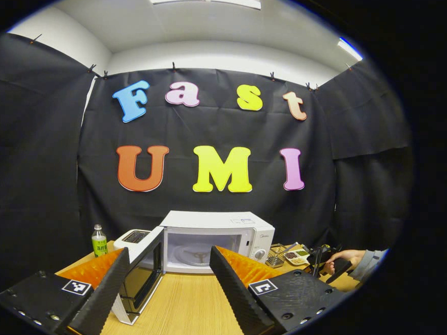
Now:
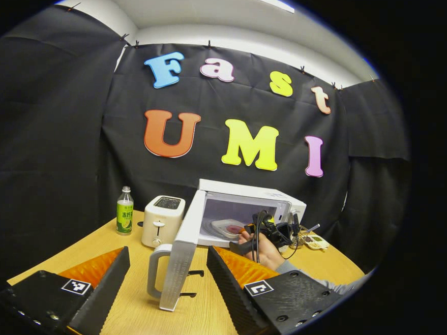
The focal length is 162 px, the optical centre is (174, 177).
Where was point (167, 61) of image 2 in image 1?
[133, 92]
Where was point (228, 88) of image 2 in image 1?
[194, 112]
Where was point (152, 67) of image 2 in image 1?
[120, 100]
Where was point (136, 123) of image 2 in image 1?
[109, 160]
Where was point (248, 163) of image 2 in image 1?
[220, 188]
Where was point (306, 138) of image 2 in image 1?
[281, 151]
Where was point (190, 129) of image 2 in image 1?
[160, 162]
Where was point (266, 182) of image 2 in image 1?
[241, 204]
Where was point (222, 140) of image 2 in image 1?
[192, 168]
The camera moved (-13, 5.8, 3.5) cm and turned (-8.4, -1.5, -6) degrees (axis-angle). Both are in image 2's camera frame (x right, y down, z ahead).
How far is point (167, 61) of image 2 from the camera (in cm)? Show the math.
Match in image 1: (133, 92)
Lens distortion: too large to triangulate
Estimated depth ≈ 83.2 cm
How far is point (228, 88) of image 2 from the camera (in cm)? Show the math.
Match in image 1: (194, 112)
Lens distortion: too large to triangulate
Estimated depth ≈ 81.7 cm
